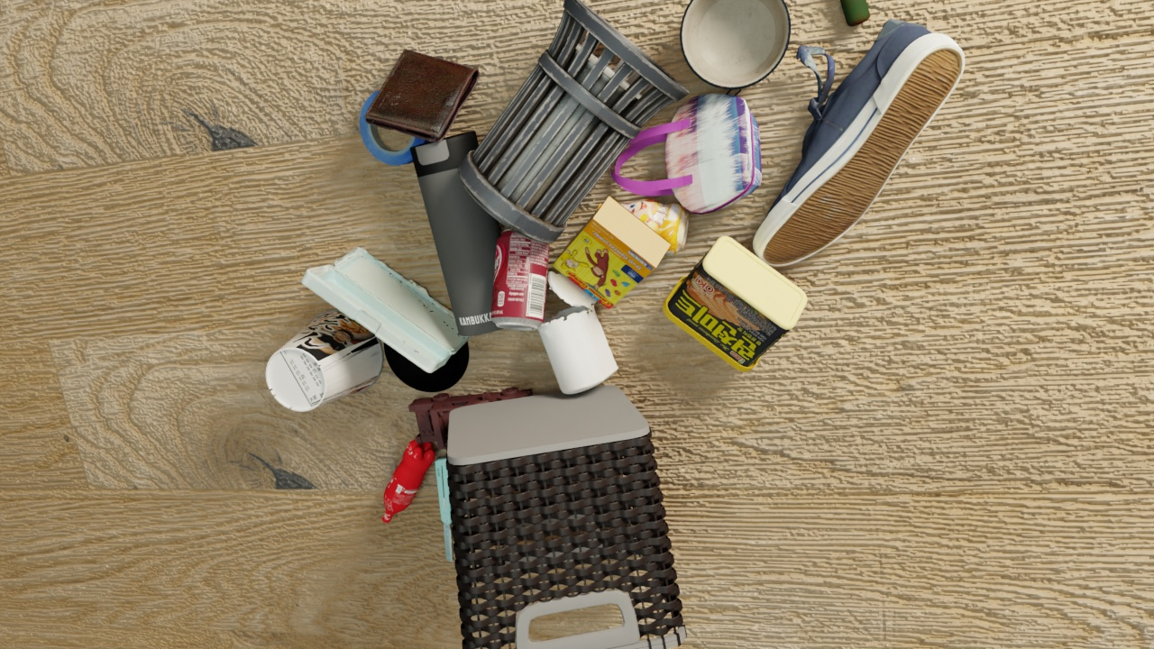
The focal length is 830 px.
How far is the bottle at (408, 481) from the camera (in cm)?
116.5
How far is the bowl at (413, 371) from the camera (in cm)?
110.0
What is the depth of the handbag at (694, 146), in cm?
94.7
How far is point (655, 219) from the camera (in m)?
0.95
